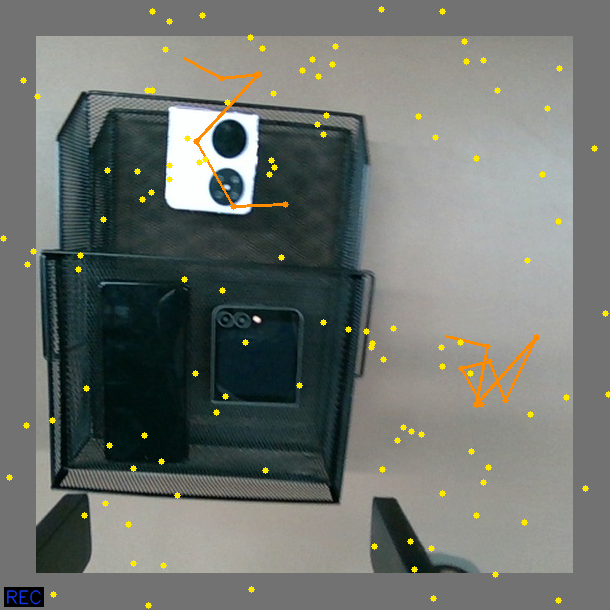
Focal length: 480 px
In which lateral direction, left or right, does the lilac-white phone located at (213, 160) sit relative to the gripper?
left
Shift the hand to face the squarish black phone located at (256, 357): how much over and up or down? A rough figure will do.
5 millimeters right, 15 millimeters up
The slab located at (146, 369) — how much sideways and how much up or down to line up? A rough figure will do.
85 millimeters left, 5 millimeters up
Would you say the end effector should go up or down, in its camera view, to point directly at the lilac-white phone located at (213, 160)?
up
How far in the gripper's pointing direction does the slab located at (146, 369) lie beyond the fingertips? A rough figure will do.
232 millimeters
